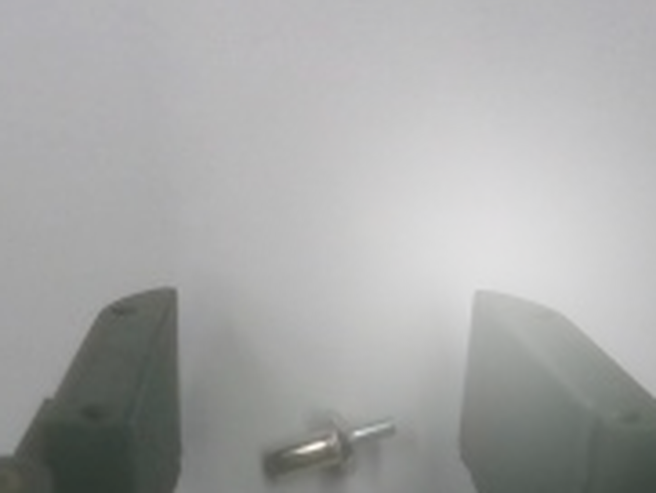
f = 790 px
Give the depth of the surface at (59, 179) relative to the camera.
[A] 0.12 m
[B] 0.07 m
A

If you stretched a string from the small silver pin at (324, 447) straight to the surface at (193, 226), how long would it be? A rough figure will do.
0.04 m

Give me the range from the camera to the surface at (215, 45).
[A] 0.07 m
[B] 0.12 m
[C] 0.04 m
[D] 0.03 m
B

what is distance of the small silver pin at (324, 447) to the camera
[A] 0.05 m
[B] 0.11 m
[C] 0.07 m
B

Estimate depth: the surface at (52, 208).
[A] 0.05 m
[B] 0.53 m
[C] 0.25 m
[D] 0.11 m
D

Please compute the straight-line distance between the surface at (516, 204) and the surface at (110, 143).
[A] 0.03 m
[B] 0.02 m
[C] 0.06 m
C

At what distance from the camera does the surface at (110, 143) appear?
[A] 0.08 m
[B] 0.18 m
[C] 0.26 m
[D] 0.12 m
D

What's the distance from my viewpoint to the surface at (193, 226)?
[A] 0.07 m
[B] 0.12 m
B

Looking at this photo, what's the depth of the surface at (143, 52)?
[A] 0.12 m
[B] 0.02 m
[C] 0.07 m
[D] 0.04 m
A

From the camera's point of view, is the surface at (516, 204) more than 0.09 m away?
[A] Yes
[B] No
A

